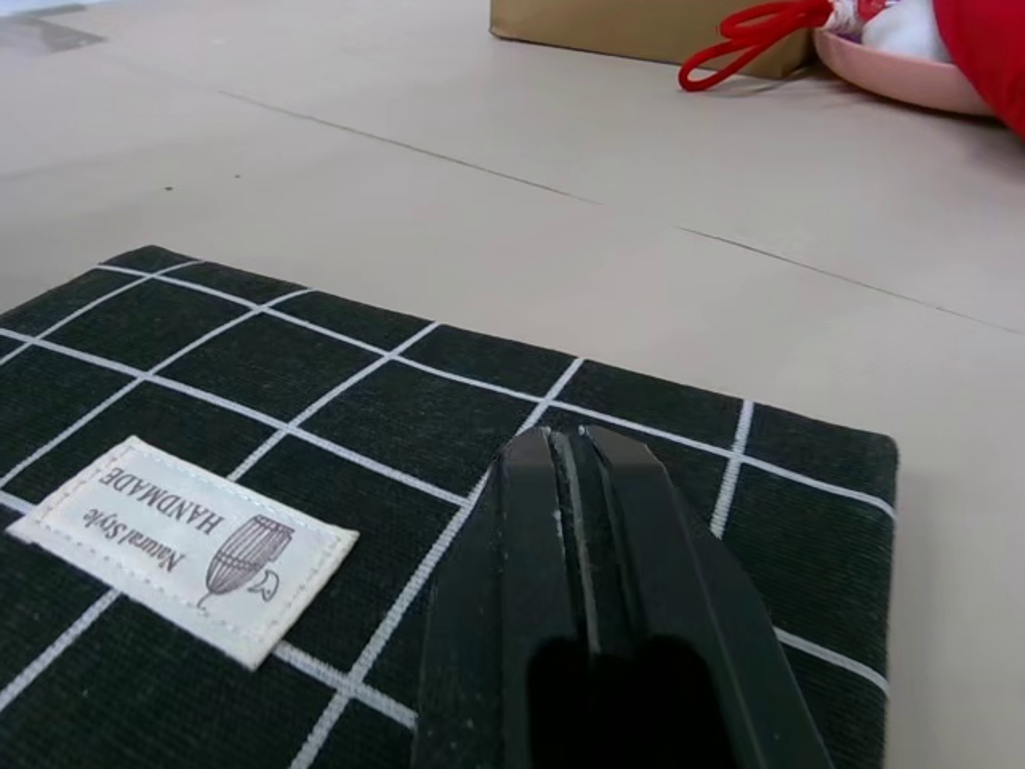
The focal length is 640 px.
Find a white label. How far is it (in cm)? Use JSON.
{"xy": [186, 545], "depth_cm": 10.2}
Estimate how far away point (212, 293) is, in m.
0.17
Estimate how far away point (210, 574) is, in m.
0.10
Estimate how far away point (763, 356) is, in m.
0.17
